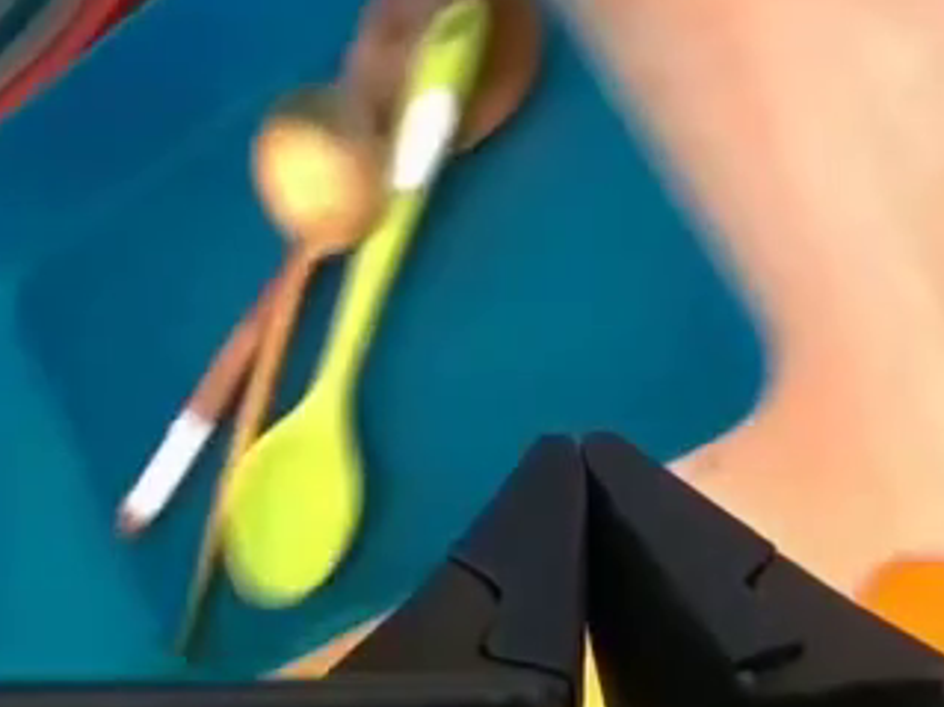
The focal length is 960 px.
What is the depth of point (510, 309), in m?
0.302
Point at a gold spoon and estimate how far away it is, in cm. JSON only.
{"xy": [312, 178], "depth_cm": 28.7}
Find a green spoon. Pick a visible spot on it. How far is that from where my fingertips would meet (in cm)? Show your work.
Where the fingertips would meet: at (567, 467), depth ~ 11.0 cm
Green spoon: at (300, 468), depth ~ 31.2 cm
Forward = object depth - fingertip depth = 31.2 - 11.0 = 20.2 cm
Right of the fingertips ~ -6.8 cm
Down from the fingertips ~ 3.6 cm
Total distance = sqrt(forward**2 + right**2 + down**2) = sqrt(20.2**2 + (-6.8)**2 + 3.6**2) = 21.6 cm
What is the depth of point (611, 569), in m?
0.085
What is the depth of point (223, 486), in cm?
32.8
